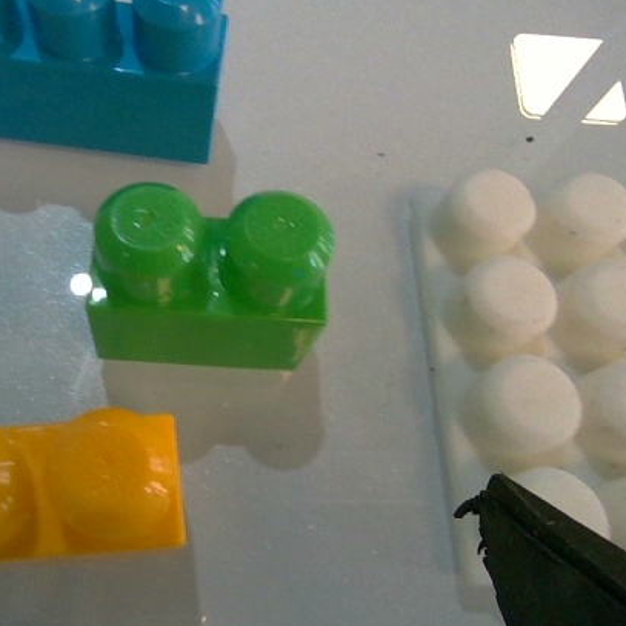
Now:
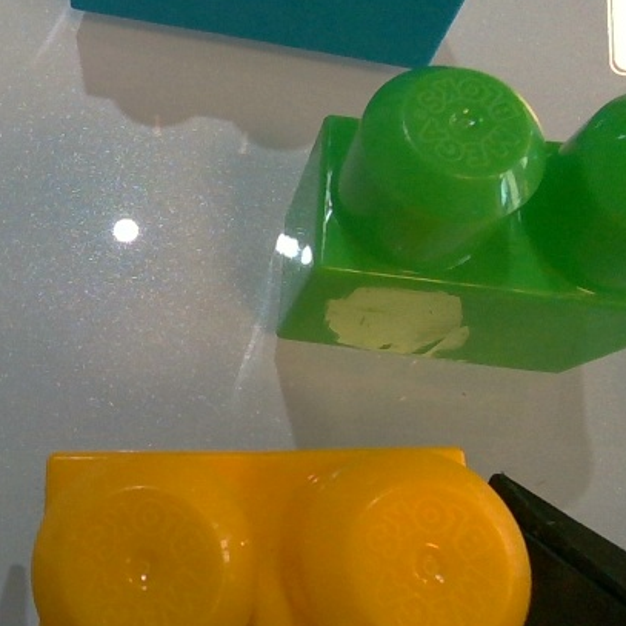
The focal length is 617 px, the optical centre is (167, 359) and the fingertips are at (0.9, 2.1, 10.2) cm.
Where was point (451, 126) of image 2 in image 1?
[137, 220]
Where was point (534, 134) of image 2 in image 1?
[192, 219]
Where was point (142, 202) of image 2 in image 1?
[11, 265]
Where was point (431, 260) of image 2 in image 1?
[151, 298]
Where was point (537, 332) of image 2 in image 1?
[251, 342]
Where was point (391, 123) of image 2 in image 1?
[106, 219]
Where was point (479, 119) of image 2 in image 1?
[155, 214]
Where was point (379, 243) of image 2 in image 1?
[123, 289]
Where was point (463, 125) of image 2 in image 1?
[144, 218]
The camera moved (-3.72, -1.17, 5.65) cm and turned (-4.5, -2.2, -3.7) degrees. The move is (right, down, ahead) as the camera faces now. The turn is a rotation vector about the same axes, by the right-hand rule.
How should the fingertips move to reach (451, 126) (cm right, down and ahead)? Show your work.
In image 1: (137, 220)
Lens distortion: small
With the camera's turn undone = (137, 220) rotated by (4.5, 2.2, 3.7) degrees = (171, 167)
Shift in x = 171 − 451 = -280 px
Pixels from centre = 171 − 167 = 4 px
Depth = (focal length × move right − pixels from centre × move ahead) ÷ shift = (617 × (-3.72) − 4 × 5.65) ÷ (-280) = (-2295.24 − 22.6) ÷ (-280) = -2317.84 ÷ (-280) = 8.3 cm
Right of the camera = (x − centre x) × depth ÷ focal length = (451 − 167) × 8.3 ÷ 617 = 3.8 cm
Down from the camera = (y − centre y) × depth ÷ focal length = (126 − 359) × 8.3 ÷ 617 = -3.1 cm
From the fingertips = (right, down, depth) − fingertips = (3.8, -3.1, 8.3) − (0.9, 2.1, 10.2) = (2.9, -5.2, -1.9) cm
Between the fingers? no
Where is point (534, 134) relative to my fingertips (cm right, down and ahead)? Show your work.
In image 1: (192, 219)
Lens distortion: small
With the camera's turn undone = (192, 219) rotated by (4.5, 2.2, 3.7) degrees = (227, 169)
Shift in x = 227 − 534 = -307 px
Pixels from centre = 227 − 167 = 60 px
Depth = (focal length × move right − pixels from centre × move ahead) ÷ shift = (617 × (-3.72) − 60 × 5.65) ÷ (-307) = (-2295.24 − 339) ÷ (-307) = -2634.24 ÷ (-307) = 8.6 cm
Right of the camera = (x − centre x) × depth ÷ focal length = (534 − 167) × 8.6 ÷ 617 = 5.1 cm
Down from the camera = (y − centre y) × depth ÷ focal length = (134 − 359) × 8.6 ÷ 617 = -3.1 cm
From the fingertips = (right, down, depth) − fingertips = (5.1, -3.1, 8.6) − (0.9, 2.1, 10.2) = (4.2, -5.2, -1.6) cm
Between the fingers? no
